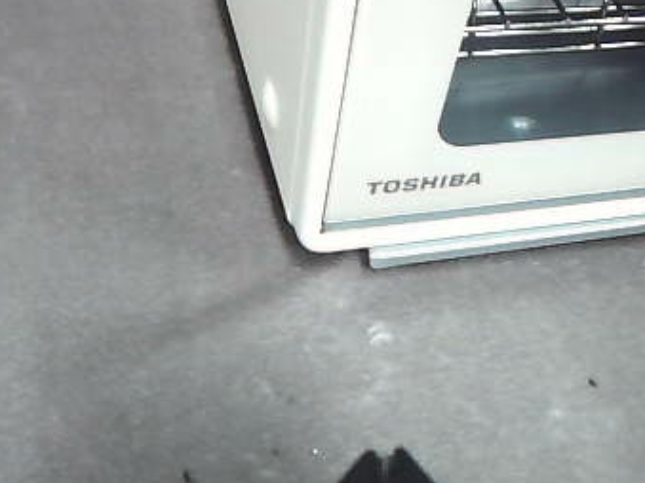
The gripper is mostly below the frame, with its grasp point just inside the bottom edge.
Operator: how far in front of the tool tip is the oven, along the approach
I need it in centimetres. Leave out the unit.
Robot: 30.6
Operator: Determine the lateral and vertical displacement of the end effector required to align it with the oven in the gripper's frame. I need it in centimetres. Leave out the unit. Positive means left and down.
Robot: -6.5, -3.5
